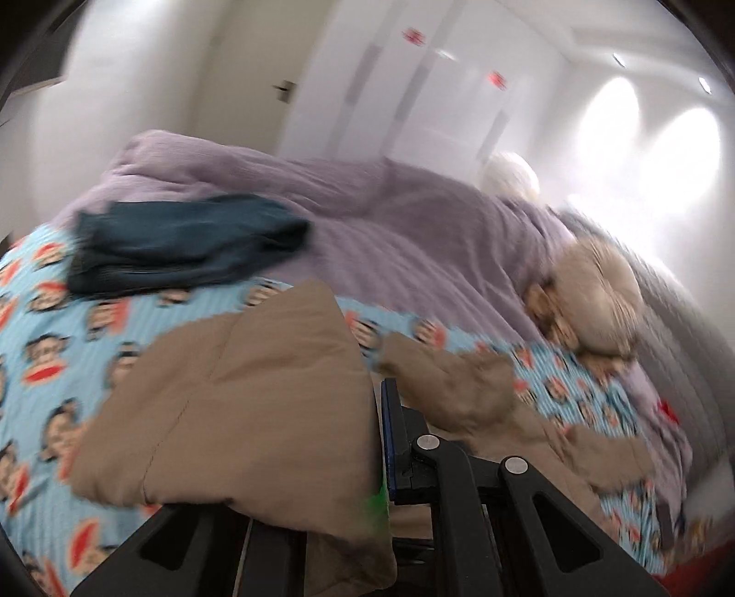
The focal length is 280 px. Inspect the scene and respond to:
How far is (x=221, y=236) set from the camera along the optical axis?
0.378 metres

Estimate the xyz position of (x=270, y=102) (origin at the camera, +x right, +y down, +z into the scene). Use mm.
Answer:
(-786, -1665, 1682)

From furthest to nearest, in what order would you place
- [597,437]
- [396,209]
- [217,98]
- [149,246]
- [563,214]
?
[217,98] > [563,214] > [396,209] > [597,437] > [149,246]

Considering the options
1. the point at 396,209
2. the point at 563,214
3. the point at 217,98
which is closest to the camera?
the point at 396,209

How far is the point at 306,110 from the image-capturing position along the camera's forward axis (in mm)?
1534

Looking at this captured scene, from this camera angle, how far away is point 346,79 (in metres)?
1.407

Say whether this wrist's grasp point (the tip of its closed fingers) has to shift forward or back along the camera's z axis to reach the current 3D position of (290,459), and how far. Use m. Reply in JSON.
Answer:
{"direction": "back", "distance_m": 0.067}

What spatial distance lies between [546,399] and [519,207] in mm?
690

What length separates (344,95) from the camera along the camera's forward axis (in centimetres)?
149.3

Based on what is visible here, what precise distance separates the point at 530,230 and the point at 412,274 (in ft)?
1.693

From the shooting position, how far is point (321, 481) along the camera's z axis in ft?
0.202

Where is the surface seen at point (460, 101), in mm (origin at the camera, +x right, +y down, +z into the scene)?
(671, -1570, 1592)

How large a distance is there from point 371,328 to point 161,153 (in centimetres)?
65.2

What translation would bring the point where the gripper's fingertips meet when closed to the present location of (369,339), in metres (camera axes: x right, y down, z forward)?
(-0.001, 0.002, 0.263)

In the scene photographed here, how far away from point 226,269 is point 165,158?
0.436m

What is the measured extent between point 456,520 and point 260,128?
2487 millimetres

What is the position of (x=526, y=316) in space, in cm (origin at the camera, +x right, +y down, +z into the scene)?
(41.7, 1.1, 67.1)

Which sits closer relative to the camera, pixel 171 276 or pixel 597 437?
pixel 171 276

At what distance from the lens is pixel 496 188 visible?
1.791 meters

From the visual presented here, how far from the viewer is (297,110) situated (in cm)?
152.1

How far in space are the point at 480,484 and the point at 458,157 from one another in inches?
92.39

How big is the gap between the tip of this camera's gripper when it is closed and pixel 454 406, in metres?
0.210

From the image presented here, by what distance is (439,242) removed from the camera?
2.538 ft

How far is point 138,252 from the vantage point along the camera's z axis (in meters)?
0.270

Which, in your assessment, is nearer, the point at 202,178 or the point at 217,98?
the point at 202,178

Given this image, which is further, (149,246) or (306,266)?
(306,266)

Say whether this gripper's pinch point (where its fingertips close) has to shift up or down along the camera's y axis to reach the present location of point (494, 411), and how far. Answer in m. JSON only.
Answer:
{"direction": "down", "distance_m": 0.096}
